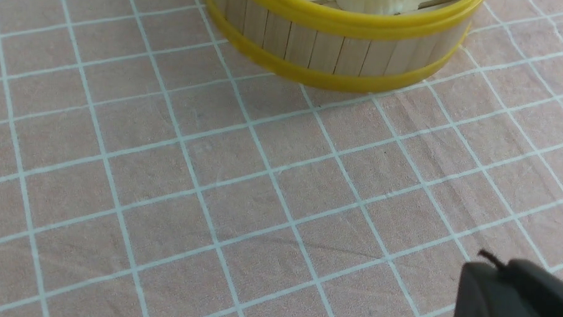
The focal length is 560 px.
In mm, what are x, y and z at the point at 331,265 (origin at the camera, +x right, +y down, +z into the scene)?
(31, 66, 346)

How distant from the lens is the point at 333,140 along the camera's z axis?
0.405 meters

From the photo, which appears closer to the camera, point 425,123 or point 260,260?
point 260,260

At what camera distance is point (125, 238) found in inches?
13.14

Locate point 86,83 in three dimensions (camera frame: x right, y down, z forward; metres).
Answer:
(-0.137, -0.053, 0.397)

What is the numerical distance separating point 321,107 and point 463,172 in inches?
4.47

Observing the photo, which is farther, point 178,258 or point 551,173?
point 551,173

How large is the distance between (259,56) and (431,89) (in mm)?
145

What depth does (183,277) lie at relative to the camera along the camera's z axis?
1.069 ft

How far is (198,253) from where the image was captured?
33.6 centimetres

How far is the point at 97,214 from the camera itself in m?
0.340

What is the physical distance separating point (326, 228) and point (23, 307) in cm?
18.0

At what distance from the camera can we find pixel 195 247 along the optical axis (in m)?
0.338

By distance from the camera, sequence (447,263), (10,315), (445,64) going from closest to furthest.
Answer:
(10,315)
(447,263)
(445,64)

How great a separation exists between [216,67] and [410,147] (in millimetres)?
156

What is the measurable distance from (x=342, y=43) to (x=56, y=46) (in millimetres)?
208

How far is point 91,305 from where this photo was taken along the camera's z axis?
12.15 inches

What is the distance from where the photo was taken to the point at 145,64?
0.415 metres

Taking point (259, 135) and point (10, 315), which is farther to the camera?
point (259, 135)

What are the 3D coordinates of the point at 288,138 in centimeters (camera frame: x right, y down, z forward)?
(0.5, -1.4, 39.9)

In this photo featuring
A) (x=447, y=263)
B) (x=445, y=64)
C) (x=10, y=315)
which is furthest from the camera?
(x=445, y=64)

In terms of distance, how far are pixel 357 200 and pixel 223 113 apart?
0.372 feet

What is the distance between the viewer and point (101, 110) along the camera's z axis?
386 mm
